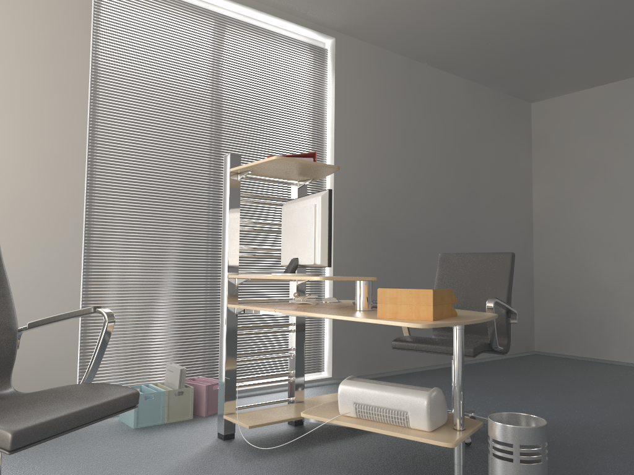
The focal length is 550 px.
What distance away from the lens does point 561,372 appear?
520 centimetres

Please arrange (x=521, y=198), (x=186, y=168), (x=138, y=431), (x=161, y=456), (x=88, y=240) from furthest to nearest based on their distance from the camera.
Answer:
(x=521, y=198), (x=186, y=168), (x=88, y=240), (x=138, y=431), (x=161, y=456)

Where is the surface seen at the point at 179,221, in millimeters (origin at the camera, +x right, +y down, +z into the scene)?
(-961, -110, 3831)

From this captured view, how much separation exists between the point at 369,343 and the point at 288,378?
167 cm

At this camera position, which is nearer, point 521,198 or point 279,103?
point 279,103

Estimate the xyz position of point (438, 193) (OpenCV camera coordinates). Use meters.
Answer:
(1.21, -0.44, 5.48)

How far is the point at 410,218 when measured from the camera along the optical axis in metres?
5.21

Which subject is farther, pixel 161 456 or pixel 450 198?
pixel 450 198

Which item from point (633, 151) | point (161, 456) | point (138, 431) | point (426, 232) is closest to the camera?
point (161, 456)

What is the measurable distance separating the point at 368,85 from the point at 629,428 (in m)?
3.33

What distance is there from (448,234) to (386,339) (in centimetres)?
133

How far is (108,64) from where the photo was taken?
357 cm

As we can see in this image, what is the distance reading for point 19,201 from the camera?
124 inches

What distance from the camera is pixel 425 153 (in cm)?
538

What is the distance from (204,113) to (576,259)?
442 cm

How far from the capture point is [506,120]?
6.29 m

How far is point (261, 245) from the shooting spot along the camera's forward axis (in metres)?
4.24

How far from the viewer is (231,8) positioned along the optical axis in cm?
421

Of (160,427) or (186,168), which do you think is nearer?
(160,427)

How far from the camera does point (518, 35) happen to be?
4769mm

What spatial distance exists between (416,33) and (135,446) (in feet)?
12.7

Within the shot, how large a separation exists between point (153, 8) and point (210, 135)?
0.93 metres

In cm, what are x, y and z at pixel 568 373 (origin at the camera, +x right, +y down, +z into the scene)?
(236, 127, 514)
